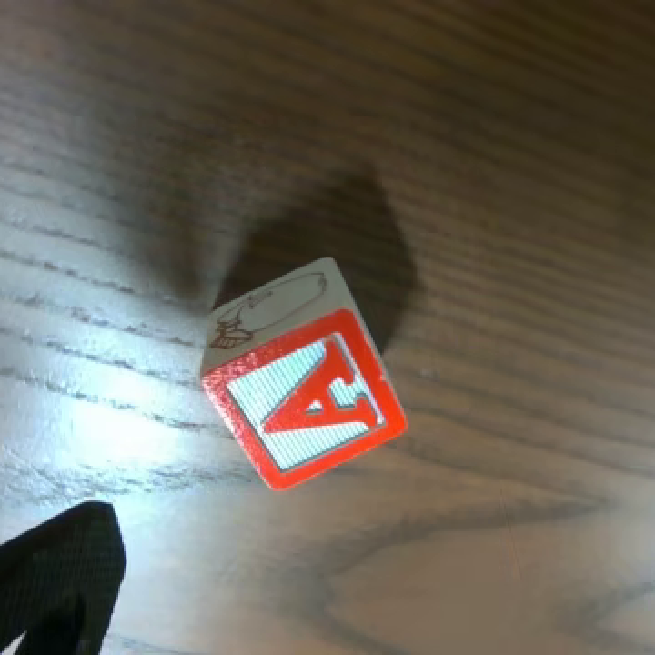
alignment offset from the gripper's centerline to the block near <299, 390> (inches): left: 0.6; up: 0.6
